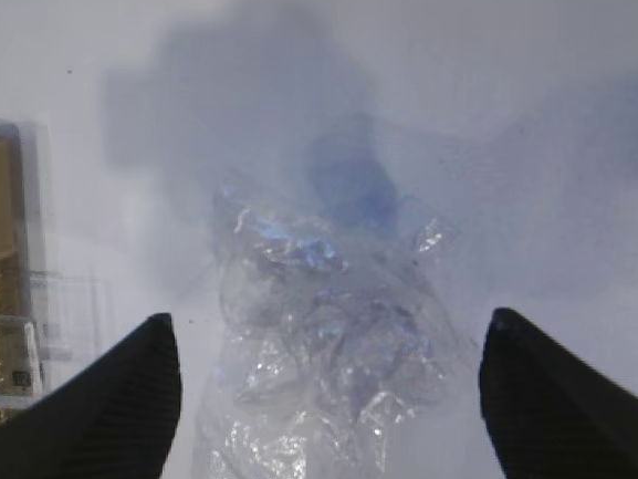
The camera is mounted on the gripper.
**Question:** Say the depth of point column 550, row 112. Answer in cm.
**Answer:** That's 13.6 centimeters.

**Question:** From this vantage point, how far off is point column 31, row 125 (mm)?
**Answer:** Approximately 149 millimeters.

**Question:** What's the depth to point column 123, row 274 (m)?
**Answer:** 0.162 meters from the camera.

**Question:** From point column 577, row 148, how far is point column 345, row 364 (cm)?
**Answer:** Straight line: 8.9 centimeters.

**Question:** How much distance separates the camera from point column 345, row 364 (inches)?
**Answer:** Maybe 6.6 inches.

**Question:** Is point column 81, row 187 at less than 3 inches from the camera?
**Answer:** No

